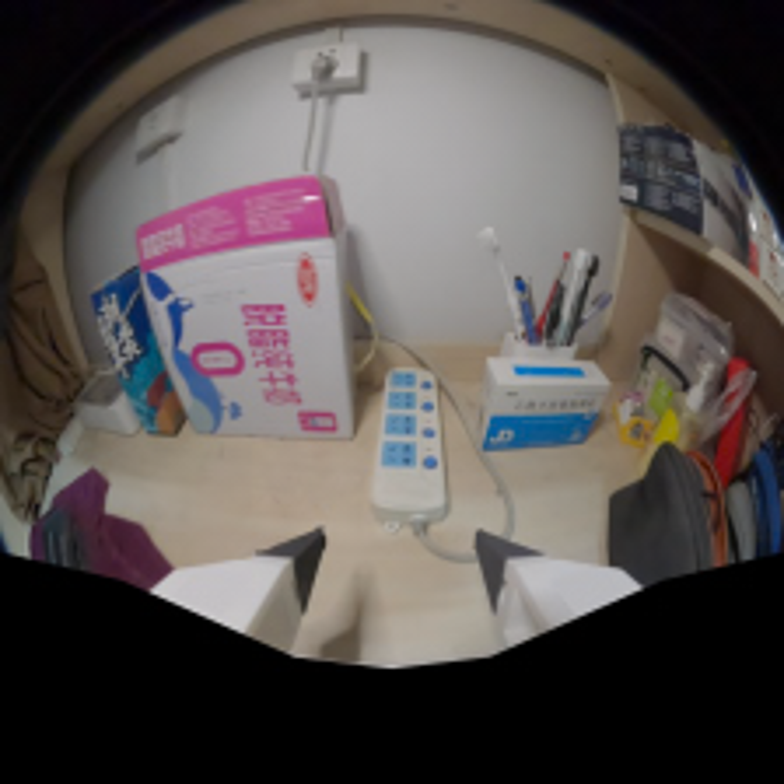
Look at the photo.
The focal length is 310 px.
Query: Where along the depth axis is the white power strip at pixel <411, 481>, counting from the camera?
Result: 0.27 meters
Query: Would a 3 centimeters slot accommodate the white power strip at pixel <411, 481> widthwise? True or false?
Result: false
